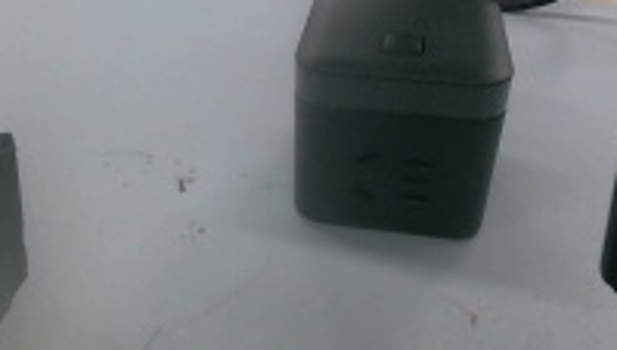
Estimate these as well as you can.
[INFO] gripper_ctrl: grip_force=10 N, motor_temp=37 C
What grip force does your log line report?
The log line reports a grip force of 10 N.

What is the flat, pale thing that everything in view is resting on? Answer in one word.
Surface

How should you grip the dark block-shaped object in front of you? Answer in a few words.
By its two opposite sides

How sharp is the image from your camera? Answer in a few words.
Rather soft and blurry

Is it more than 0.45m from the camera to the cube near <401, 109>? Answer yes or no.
no

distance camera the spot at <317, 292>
about 0.195m

